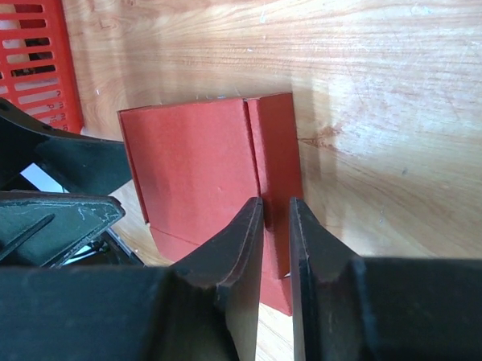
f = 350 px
How far is the basket at 3,38 in front of your fingers, counting only the gripper's forward direction? Report lengths in cm. Leave out the unit. 23.0
how far left or right do the fingers have to go to be in line with the basket at 3,38
Report lengths in cm. Leave out the unit. Count right as positive. -26.5
